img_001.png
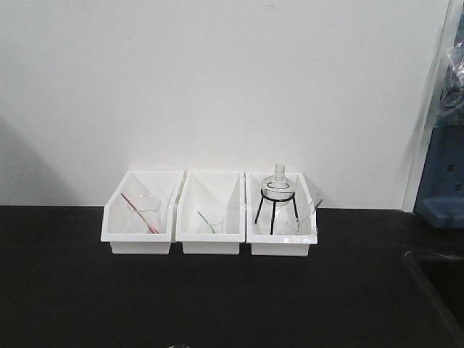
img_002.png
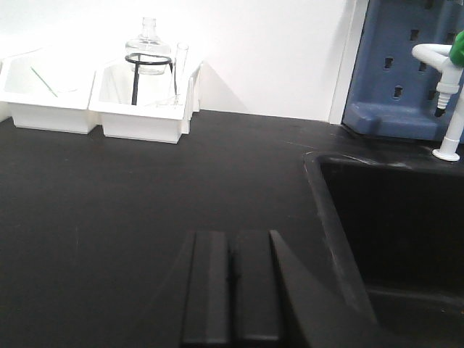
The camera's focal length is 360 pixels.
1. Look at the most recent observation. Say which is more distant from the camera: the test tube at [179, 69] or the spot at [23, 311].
test tube at [179, 69]
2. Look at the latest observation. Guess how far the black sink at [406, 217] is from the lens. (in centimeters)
65.4
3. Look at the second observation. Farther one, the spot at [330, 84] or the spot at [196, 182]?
spot at [330, 84]
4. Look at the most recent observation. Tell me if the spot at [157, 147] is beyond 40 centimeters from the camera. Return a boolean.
True
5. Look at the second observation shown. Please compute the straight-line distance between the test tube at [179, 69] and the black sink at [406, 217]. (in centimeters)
50.0
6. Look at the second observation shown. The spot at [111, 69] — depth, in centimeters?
64.6
